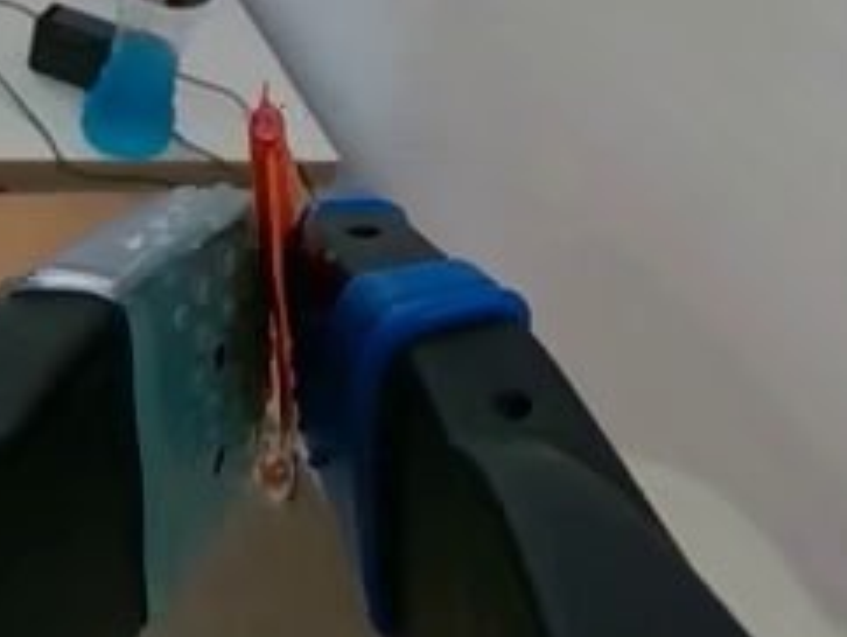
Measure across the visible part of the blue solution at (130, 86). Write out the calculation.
Actual span ≈ 9.3 cm
Endpoints: (126, 159), (134, 33)
Apparent span = √((134 − 126)² + (159 − 33)²) = 126 px
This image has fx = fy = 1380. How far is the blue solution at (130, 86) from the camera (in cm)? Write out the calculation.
Depth = focal length × actual span / apparent span = 1380 × 9.3 / 126 = 101.9 cm
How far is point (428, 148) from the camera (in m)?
1.035
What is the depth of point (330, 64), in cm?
114.7
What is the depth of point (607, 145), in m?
0.870
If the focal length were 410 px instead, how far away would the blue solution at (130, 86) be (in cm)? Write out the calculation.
Depth = focal length × actual span / apparent span = 410 × 9.3 / 126 = 30.3 cm
